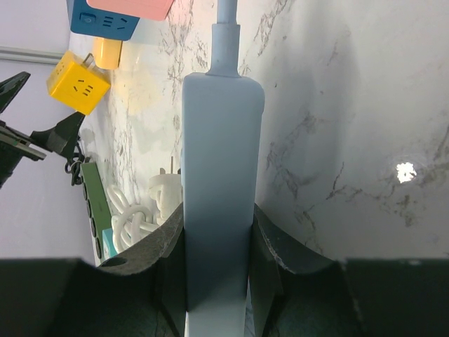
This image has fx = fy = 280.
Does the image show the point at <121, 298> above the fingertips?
no
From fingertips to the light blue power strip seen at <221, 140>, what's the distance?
approximately 6.5 cm
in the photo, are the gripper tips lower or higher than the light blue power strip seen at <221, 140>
lower
